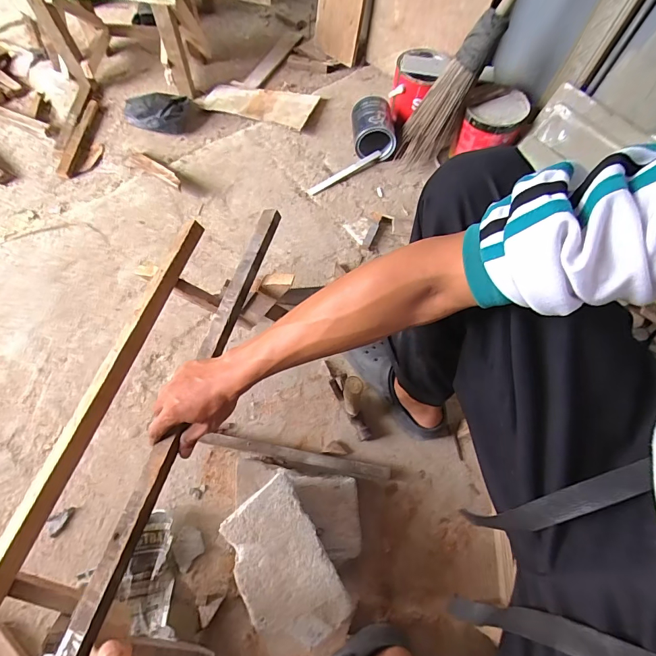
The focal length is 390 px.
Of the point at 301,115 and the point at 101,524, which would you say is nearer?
the point at 101,524

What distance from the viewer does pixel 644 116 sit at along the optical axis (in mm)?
834

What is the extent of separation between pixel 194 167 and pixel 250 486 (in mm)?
822

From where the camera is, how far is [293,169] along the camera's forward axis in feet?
3.39

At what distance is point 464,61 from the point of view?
0.89m

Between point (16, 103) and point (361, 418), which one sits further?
point (16, 103)

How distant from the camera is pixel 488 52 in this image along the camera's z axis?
0.90m

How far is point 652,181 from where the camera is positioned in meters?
0.24

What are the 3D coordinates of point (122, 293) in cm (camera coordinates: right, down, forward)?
(-45.6, -7.6, 85.7)

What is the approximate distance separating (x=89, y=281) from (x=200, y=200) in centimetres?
31.9

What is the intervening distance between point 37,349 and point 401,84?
3.508ft

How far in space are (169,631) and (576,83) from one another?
4.467 feet

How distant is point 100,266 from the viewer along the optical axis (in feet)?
2.89

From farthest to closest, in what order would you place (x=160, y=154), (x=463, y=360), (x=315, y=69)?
(x=315, y=69) > (x=160, y=154) > (x=463, y=360)

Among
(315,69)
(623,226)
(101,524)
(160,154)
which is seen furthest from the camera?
(315,69)

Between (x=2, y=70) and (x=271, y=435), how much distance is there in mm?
1433

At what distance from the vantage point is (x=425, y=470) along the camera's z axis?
0.73m

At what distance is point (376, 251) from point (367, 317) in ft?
1.97

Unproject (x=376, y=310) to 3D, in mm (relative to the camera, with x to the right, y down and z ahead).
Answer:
(45, -16, 355)

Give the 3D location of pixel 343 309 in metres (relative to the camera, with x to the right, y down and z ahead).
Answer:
(0.014, -0.018, 0.364)

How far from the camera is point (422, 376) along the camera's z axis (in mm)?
610

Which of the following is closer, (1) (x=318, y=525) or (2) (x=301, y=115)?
(1) (x=318, y=525)

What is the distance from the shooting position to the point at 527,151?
960mm
